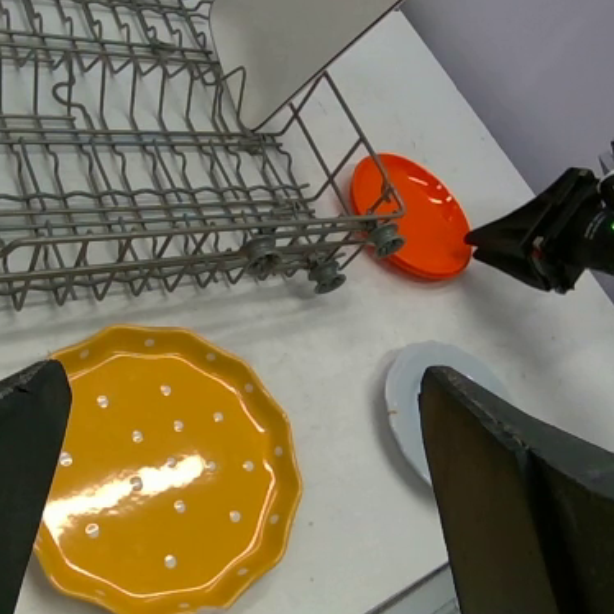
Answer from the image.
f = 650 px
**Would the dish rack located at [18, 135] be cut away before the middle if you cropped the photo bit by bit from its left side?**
Yes

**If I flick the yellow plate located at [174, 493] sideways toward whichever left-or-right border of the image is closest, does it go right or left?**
Left

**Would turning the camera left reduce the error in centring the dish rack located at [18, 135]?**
Yes

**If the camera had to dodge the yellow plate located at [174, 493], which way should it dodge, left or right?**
Right

